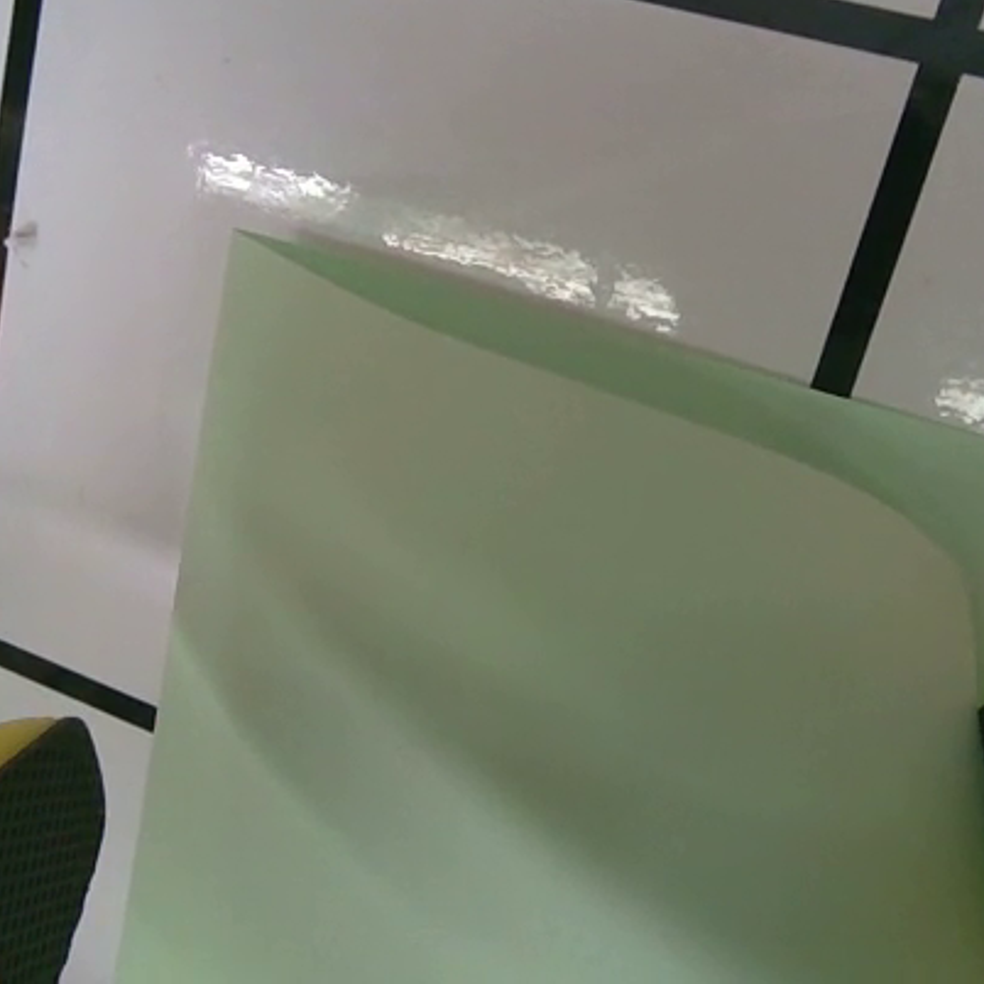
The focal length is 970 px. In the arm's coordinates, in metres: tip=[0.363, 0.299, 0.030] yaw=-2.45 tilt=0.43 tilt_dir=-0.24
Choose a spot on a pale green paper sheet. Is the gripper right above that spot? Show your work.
Pale green paper sheet: at (559, 684)
Spot straight below the gripper: (562, 699)
Gap right in the picture ≈ 0.000 m
Gap up in the picture ≈ 0.001 m
Picture right, in the arm's axes = (cos(yaw), sin(yaw)) = (cos(-2.45), sin(-2.45)) = (-0.770, -0.638)
Picture up, in the arm's axes = (-sin(yaw), cos(yaw)) = (0.638, -0.770)
Move = gap right × picture right + gap up × picture up = 0.000 × (-0.770, -0.638) + 0.001 × (0.638, -0.770) = (0.001, -0.001) m
New position = tip + move = (0.363, 0.299) + (0.001, -0.001) = (0.364, 0.298) m
Distance to move = √(0.001² + (-0.001)²) = 0.001 m
Lined up (within 0.02 m)? 0.001 < 0.02, so yes
